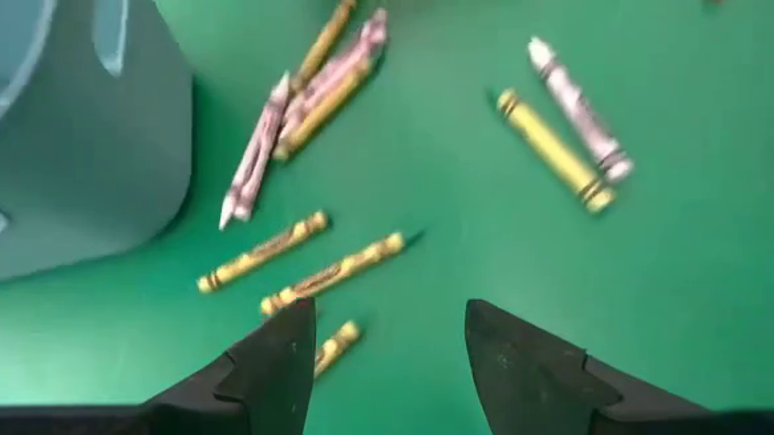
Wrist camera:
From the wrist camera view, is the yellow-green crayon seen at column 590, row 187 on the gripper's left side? no
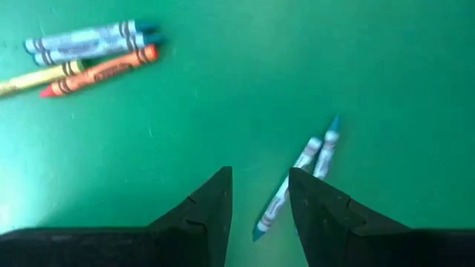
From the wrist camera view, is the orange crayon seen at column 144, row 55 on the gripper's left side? yes
